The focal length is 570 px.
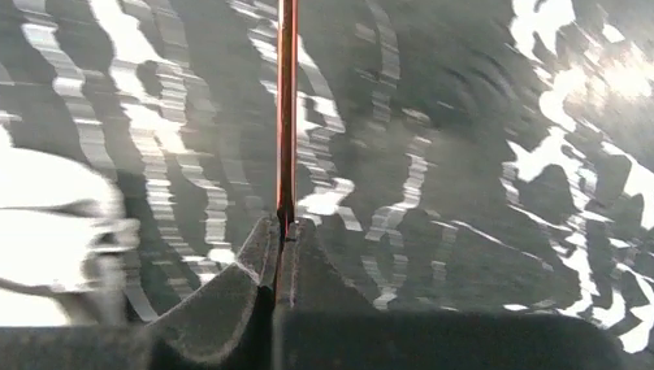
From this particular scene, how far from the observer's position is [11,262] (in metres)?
0.26

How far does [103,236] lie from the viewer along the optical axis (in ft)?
0.81

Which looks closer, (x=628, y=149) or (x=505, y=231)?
(x=628, y=149)

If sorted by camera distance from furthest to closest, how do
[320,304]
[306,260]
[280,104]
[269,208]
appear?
[269,208] > [280,104] > [306,260] > [320,304]

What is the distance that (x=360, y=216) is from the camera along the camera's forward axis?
0.23 metres

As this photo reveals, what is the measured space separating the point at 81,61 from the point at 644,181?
219mm

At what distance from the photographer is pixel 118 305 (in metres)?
0.28

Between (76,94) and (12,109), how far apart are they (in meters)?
0.04

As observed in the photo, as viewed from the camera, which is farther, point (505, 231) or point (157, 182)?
point (157, 182)

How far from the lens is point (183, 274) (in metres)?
0.27

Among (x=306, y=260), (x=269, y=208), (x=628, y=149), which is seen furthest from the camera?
(x=269, y=208)

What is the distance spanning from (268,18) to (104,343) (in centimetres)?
18.2

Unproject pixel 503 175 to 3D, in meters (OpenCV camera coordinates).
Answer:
(0.063, -0.003, 0.204)

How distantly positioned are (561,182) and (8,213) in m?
0.23

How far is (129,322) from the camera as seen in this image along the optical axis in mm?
281

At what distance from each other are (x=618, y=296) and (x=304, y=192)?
4.92 inches

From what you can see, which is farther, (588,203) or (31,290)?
(31,290)

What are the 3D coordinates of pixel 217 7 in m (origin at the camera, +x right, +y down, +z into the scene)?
(-0.040, -0.065, 0.204)

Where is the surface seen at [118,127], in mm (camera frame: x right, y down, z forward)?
(-89, -25, 239)

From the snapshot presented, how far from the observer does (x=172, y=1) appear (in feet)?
0.68

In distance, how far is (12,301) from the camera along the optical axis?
0.28 m

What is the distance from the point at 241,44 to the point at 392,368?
0.19 meters

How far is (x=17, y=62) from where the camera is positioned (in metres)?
0.24
